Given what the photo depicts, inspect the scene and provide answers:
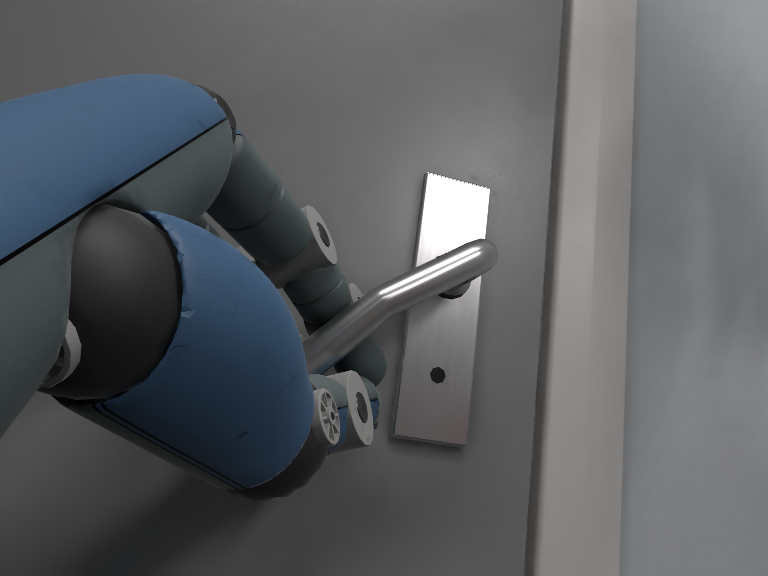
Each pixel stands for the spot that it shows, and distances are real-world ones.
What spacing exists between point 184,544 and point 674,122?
1.343 feet

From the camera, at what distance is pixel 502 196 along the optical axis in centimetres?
35.8

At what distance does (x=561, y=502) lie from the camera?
1.079 ft

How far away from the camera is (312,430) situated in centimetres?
16.6

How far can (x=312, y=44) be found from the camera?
346mm

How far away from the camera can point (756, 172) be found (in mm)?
439

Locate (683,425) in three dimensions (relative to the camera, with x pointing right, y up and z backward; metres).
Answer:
(0.187, -0.086, -0.373)

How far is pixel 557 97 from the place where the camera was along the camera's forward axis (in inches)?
15.95

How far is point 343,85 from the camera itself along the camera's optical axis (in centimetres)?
34.5

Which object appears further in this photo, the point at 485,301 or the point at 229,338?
the point at 485,301

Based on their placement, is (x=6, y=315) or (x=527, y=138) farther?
(x=527, y=138)

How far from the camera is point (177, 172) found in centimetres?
14.3

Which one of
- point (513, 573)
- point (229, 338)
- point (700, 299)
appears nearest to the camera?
point (229, 338)

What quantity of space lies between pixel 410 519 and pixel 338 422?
0.480 feet

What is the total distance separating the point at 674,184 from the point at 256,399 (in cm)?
37.4

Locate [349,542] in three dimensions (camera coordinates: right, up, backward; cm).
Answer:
(-1.7, -12.4, -29.1)

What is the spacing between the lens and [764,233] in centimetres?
42.8

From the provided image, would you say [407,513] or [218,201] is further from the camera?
[407,513]

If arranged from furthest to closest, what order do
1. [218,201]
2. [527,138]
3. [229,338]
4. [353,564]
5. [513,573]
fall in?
[527,138] → [513,573] → [353,564] → [218,201] → [229,338]

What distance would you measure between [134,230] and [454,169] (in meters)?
0.262

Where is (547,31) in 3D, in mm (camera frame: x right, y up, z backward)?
(108, 170, -395)

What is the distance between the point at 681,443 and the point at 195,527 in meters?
0.287

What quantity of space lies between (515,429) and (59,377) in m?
0.266
